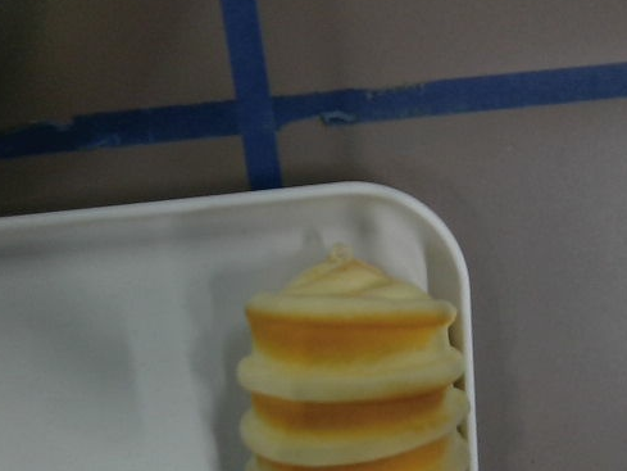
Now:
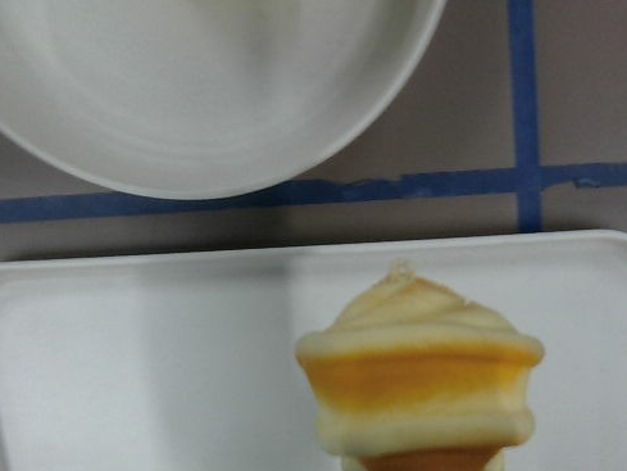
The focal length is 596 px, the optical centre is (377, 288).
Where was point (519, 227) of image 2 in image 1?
[250, 183]
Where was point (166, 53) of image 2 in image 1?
out of view
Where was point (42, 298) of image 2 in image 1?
out of view
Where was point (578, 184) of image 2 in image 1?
[326, 119]
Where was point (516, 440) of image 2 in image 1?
moved
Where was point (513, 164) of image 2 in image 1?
[233, 96]
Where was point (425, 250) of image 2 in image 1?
[117, 223]
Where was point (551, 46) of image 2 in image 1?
out of view
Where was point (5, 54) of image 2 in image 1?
out of view
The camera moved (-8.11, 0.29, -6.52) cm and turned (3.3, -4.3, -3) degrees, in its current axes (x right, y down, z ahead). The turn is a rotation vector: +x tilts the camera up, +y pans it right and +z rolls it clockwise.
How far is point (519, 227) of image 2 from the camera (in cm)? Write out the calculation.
Match in image 1: (250, 183)
Lens distortion: small
Corrected for the turn = (250, 183) rotated by (-3.3, 4.3, 3) degrees = (302, 214)
Shift in x = 302 - 519 = -217 px
Pixels from centre = 302 - 377 = -75 px
Depth = (focal length · move right - pixels from centre · move ahead) / shift = (596 · (-8.11) - (-75) · (-6.52)) / (-217) = (-4833.56 - 489) / (-217) = -5322.56 / (-217) = 24.5 cm
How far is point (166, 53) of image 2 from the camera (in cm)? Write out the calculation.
Match in image 1: out of view, so can't triangulate
Estimated depth ≈ 23.2 cm
